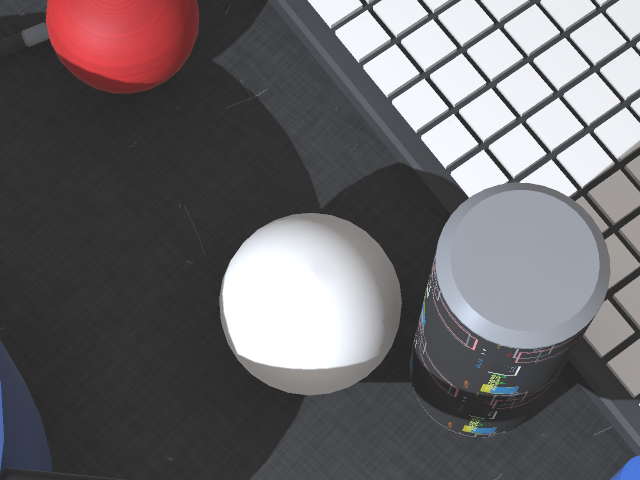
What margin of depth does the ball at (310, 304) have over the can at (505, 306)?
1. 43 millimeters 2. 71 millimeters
2
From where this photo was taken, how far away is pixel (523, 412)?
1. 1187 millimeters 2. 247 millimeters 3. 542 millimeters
3
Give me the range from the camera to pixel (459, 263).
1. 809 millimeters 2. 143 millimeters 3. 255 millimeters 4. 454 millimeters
4
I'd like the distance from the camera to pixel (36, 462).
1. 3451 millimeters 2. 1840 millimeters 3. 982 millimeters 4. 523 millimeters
4
